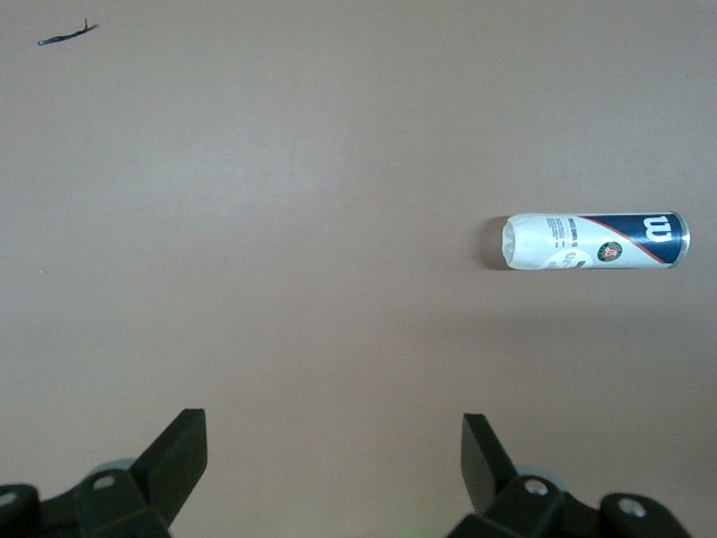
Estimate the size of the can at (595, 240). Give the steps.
Physical span: about 22.5 cm
Opposite edges: (503, 242), (689, 239)
Span in the image = sqrt((689 - 503)^2 + (242 - 239)^2) = 186 px
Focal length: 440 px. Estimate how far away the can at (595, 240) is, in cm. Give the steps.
Distance from the camera = focal length * physical span / span in the image = 440 * 22.5 / 186 = 53.2 cm
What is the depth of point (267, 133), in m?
0.609
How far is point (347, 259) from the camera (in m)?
0.630
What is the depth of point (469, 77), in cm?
59.0
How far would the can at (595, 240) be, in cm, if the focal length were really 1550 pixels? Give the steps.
Distance from the camera = focal length * physical span / span in the image = 1550 * 22.5 / 186 = 187.5 cm
